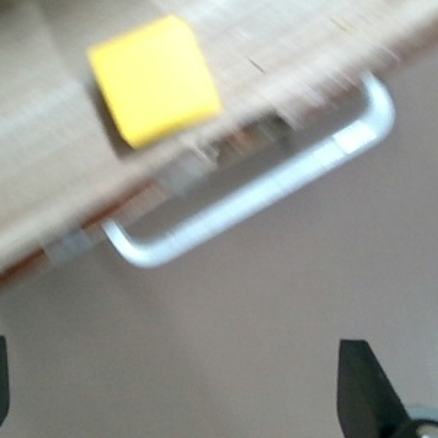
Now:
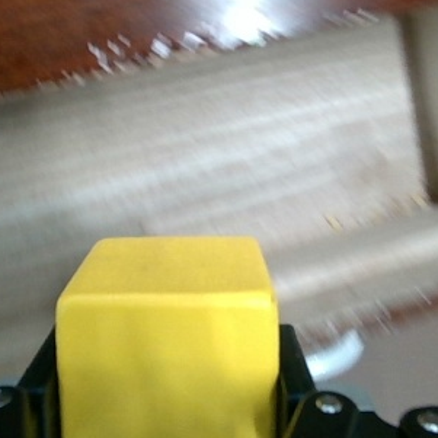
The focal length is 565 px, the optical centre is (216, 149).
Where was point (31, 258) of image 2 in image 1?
[104, 116]
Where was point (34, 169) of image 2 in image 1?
[86, 44]
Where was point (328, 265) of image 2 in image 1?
[341, 48]
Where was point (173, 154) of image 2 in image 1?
[194, 3]
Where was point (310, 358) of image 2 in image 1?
[348, 129]
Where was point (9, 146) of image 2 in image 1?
[62, 30]
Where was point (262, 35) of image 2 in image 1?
out of view
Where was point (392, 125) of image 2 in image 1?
out of view
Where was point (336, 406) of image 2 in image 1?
on the gripper
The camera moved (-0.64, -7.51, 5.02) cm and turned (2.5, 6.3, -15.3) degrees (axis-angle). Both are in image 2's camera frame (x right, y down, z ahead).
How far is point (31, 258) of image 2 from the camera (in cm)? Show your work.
In image 1: (104, 116)
Lens distortion: small
With the camera's turn undone = (104, 116) rotated by (-2.5, -6.3, 15.3) degrees = (49, 102)
Shift in y = 102 - 258 = -156 px
Pixels from centre = 102 - 149 = -47 px
Depth = (focal length × move down - pixels from centre × move ahead) / shift = (565 × (-7.51) - (-47) × 5.02) / (-156) = (-4243.15 - (-235.94)) / (-156) = -4007.21 / (-156) = 25.7 cm
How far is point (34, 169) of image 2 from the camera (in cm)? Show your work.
In image 1: (86, 44)
Lens distortion: small
With the camera's turn undone = (86, 44) rotated by (-2.5, -6.3, 15.3) degrees = (51, 27)
Shift in y = 27 - 169 = -142 px
Pixels from centre = 27 - 149 = -122 px
Depth = (focal length × move down - pixels from centre × move ahead) / shift = (565 × (-7.51) - (-122) × 5.02) / (-142) = (-4243.15 - (-612.44)) / (-142) = -3630.71 / (-142) = 25.6 cm
